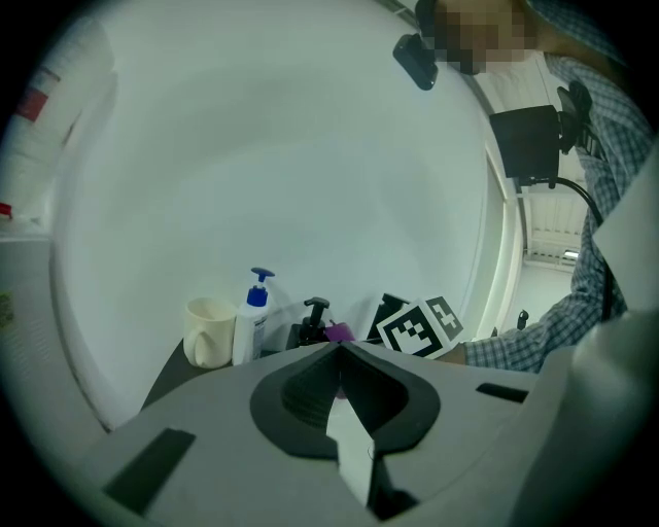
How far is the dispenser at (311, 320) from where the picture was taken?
About 283 mm.

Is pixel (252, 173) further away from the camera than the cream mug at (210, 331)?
Yes.

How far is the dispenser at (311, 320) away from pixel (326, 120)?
About 424 mm.

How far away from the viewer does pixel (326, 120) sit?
About 271 mm.

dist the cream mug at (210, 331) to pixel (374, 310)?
About 361 mm.

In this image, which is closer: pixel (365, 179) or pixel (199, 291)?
Pixel (199, 291).

